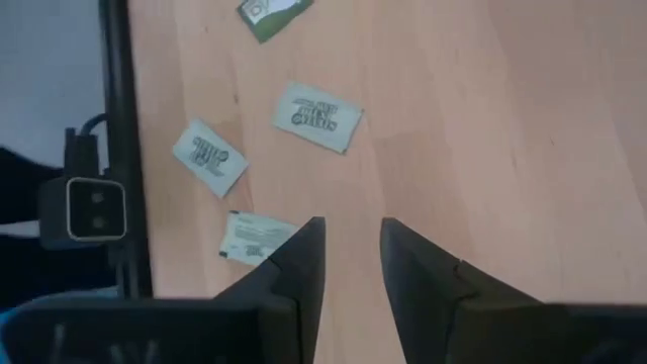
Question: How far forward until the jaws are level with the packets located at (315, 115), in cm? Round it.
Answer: 14 centimetres

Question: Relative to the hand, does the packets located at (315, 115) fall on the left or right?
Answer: left

